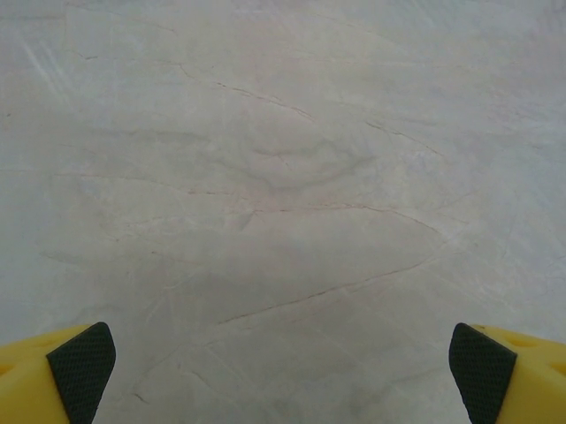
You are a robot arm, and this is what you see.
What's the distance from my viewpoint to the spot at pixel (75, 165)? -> approx. 19.6 cm
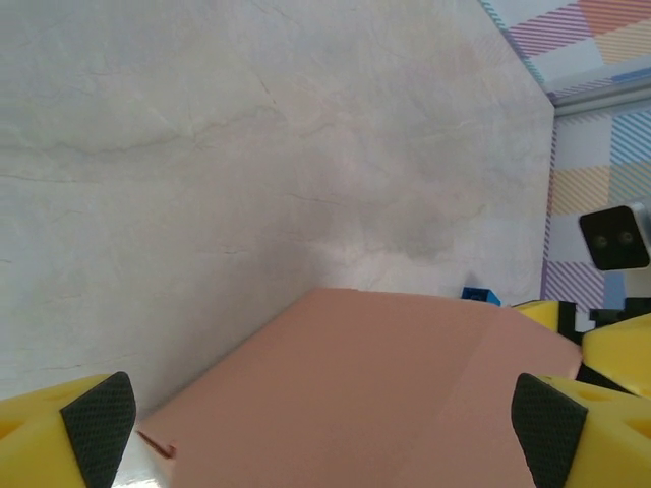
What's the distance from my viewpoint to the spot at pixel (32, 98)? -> approx. 18.2 cm
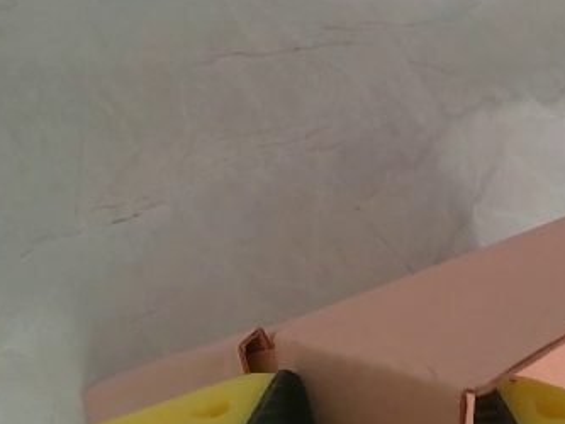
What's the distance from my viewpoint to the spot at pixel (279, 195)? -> approx. 22.0 cm
